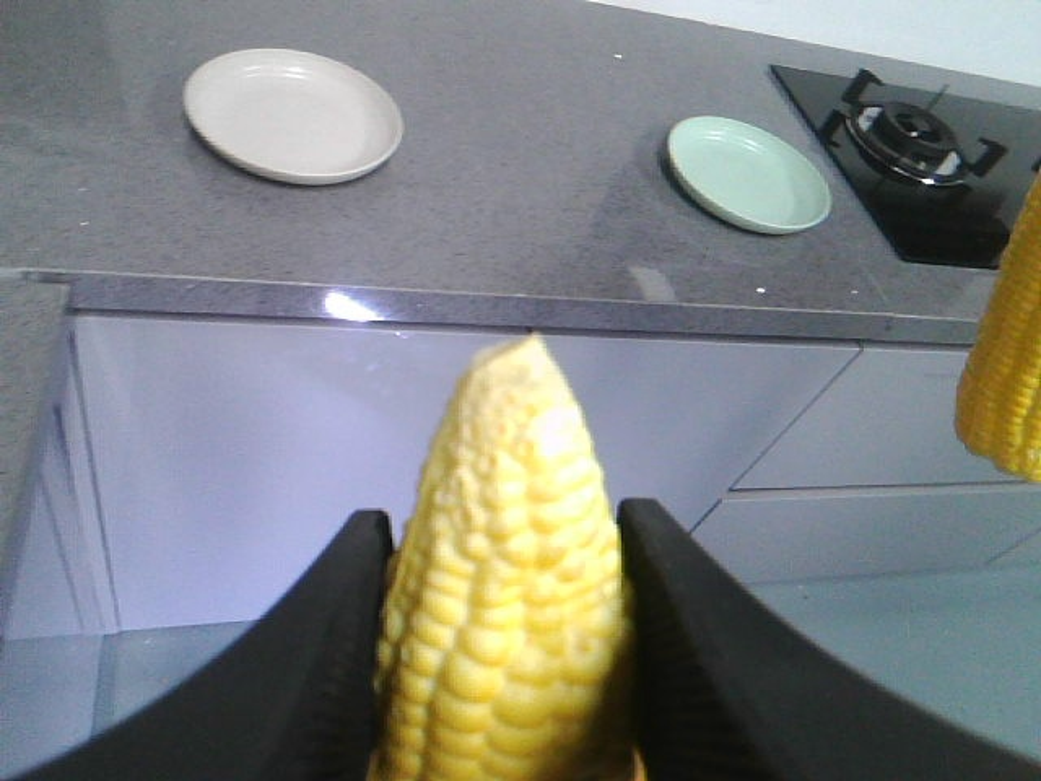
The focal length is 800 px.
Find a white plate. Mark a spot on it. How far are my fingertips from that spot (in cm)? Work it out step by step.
Where the fingertips would meet: pixel (504, 555), depth ≈ 12.0 cm
White plate: pixel (290, 114), depth ≈ 79.2 cm
Forward = object depth − fingertip depth = 79.2 − 12.0 = 67.2 cm
Right of the fingertips ≈ -20.9 cm
Down from the fingertips ≈ -26.7 cm
Distance = √(forward² + right² + down²) = √(67.2² + (-20.9)² + (-26.7)²) = 75.3 cm
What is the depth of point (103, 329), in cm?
65.3
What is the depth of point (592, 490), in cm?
9.8
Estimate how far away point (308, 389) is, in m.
0.767
